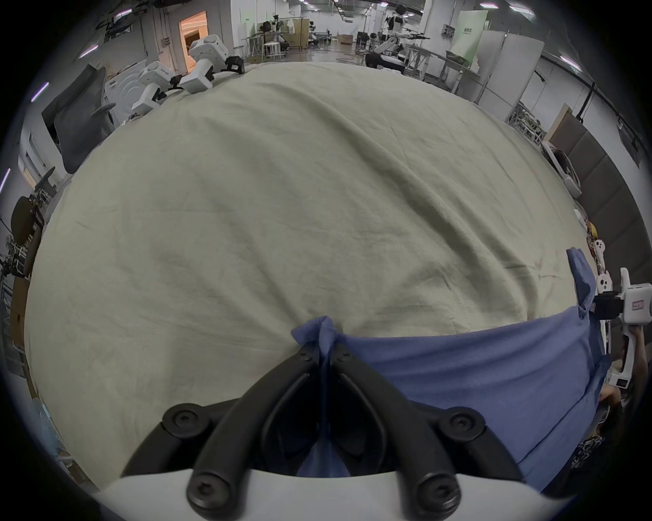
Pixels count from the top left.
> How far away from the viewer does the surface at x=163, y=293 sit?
approximately 10.9 cm
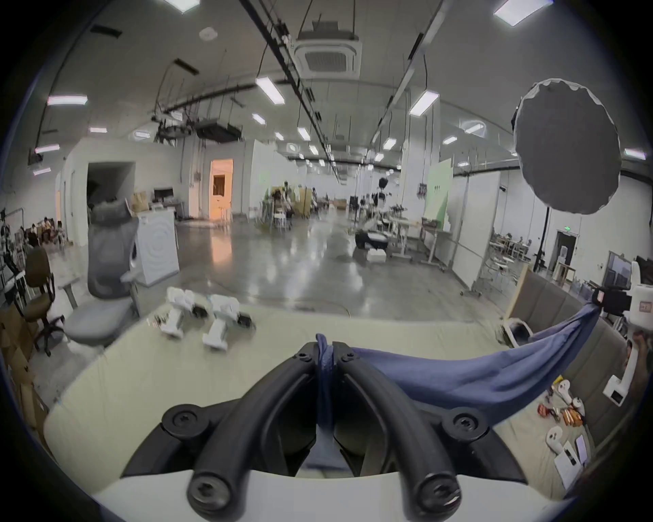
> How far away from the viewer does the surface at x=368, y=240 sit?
approximately 384.9 cm
